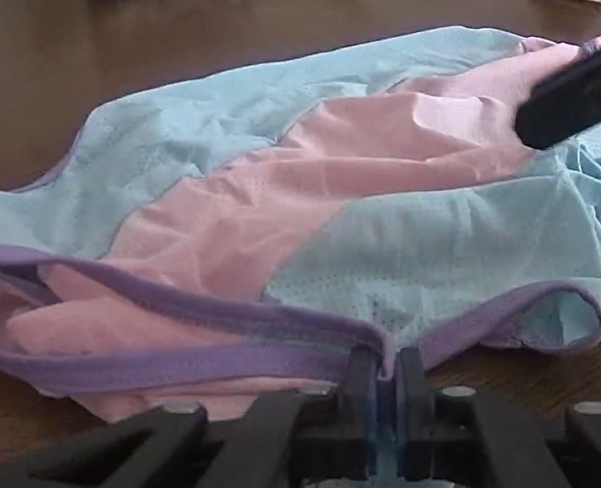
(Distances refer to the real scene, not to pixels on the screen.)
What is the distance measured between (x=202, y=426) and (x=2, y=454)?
106mm

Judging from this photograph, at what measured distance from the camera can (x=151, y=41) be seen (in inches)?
17.03

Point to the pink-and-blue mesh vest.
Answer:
(319, 190)

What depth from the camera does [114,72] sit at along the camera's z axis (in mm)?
384

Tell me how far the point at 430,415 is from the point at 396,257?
0.326 feet

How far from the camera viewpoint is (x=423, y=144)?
27.3cm

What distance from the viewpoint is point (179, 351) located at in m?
0.169

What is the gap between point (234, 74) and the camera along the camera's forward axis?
0.351 metres

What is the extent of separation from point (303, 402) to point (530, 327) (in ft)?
0.338

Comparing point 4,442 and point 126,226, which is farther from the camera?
point 126,226

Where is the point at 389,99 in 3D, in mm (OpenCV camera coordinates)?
(44, -72, 300)

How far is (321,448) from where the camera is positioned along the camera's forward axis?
0.330 ft

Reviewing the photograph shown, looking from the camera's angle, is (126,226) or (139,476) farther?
(126,226)

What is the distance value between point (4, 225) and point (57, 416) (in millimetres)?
78

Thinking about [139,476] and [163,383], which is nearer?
[139,476]

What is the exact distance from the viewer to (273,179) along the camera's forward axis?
0.832ft

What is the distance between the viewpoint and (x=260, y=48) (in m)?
0.415

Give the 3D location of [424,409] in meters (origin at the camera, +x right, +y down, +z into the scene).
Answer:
(0.022, 0.031, 0.108)
